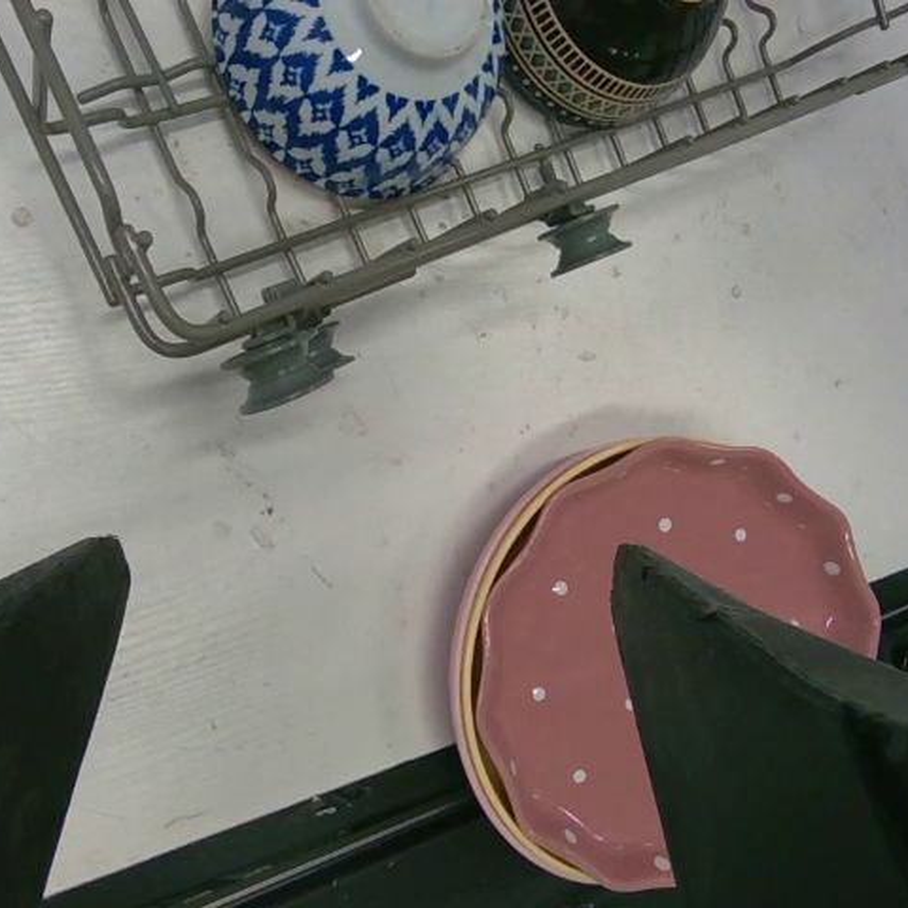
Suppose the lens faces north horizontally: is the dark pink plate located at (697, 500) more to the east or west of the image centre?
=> east
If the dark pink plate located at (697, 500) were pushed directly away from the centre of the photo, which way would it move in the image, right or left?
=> right
